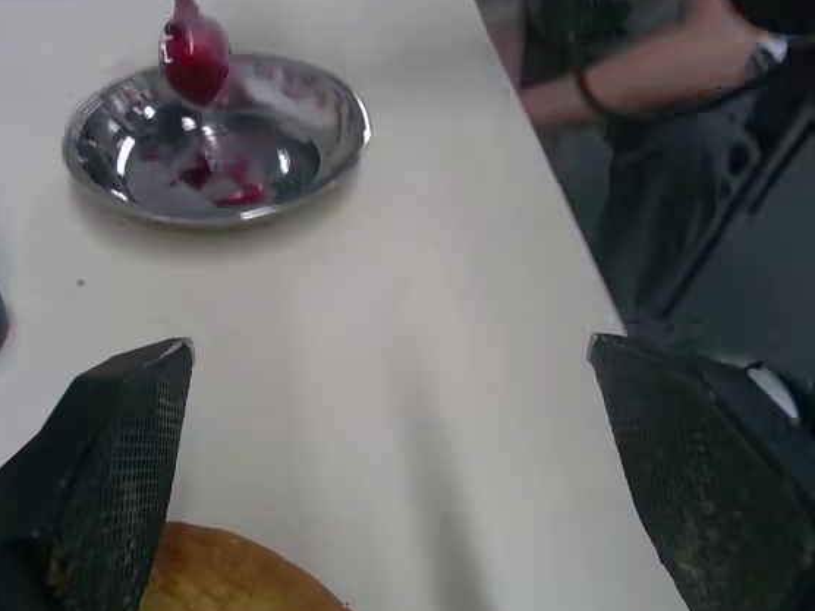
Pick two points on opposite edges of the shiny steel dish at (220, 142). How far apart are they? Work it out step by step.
True size: about 13.4 cm
Edge pixels: (68, 166), (369, 119)
Size in the image = sqrt((369 - 68)^2 + (166 - 119)^2) = 305 px
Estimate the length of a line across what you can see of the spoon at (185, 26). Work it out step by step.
True size: about 2.2 cm
Edge pixels: (164, 26), (219, 27)
Size in the image = sqrt((219 - 164)^2 + (27 - 26)^2) = 55 px
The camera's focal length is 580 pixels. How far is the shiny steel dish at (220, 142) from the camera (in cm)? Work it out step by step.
Distance = focal length * true size / size in the image = 580 * 13.4 / 305 = 25.5 cm
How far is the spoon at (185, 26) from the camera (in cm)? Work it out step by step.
Distance = focal length * true size / size in the image = 580 * 2.2 / 55 = 23.2 cm
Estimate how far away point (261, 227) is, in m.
0.254
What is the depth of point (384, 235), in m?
0.253
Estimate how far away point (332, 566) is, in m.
0.160
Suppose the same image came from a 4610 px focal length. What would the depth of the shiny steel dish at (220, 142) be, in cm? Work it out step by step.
Distance = focal length * true size / size in the image = 4610 * 13.4 / 305 = 202.5 cm
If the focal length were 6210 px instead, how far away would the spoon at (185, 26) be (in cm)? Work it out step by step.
Distance = focal length * true size / size in the image = 6210 * 2.2 / 55 = 248.4 cm
